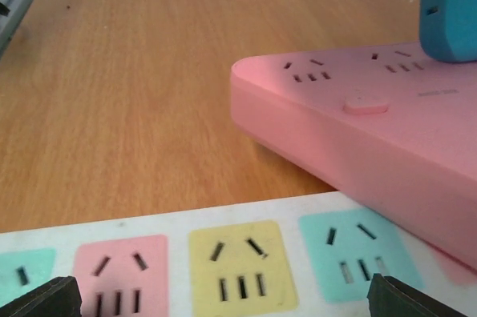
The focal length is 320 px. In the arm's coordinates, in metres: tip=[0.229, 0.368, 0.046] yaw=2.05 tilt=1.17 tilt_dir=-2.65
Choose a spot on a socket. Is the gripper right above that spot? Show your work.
Socket: at (353, 245)
Going straight down, the gripper lands at: (223, 303)
Gap right in the image: about 0.046 m
Gap up in the image: about 0.020 m
Image right, in the arm's axes = (cos(yaw), sin(yaw)) = (cos(2.05), sin(2.05)) = (-0.461, 0.887)
Image up, in the arm's axes = (-sin(yaw), cos(yaw)) = (-0.887, -0.461)
Move = gap right * image right + gap up * image up = 0.046 * (-0.461, 0.887) + 0.020 * (-0.887, -0.461) = (-0.039, 0.032) m
Goal = tip + move = (0.229, 0.368) + (-0.039, 0.032) = (0.190, 0.400) m
Length of the move = sqrt((-0.039)^2 + 0.032^2) = 0.050 m
Lined up (within 0.02 m)? 0.050 >= 0.02, so no
